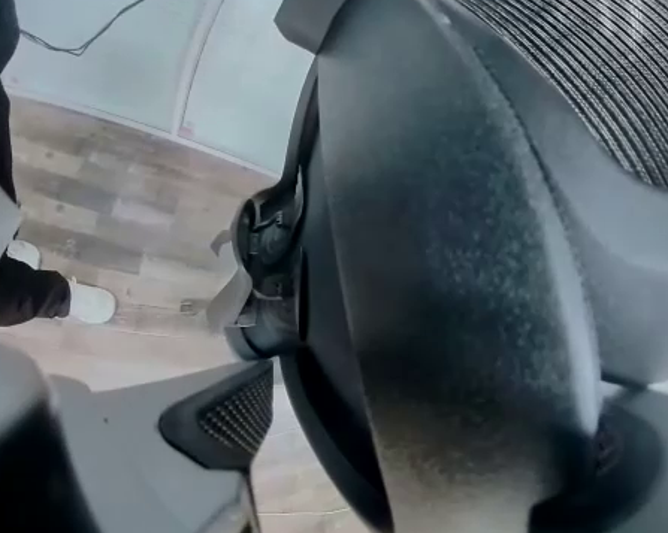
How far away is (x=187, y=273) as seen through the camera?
0.89 m

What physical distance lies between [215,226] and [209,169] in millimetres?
269

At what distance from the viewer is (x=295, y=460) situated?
0.80 metres

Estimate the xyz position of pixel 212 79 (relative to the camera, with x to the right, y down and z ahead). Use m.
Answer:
(-0.497, -0.691, 0.692)

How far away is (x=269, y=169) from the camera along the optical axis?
112.9 centimetres

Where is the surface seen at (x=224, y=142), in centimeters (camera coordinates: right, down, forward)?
(-51.6, -55.1, 94.3)

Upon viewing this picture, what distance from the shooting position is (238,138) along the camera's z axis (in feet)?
3.10

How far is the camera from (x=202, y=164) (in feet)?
3.13

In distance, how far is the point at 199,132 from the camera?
0.86 meters

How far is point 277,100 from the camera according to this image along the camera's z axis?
845mm

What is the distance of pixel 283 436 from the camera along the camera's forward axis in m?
0.82

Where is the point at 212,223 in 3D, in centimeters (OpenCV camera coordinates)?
(-54.2, -18.7, 97.7)

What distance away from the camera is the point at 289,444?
0.81m
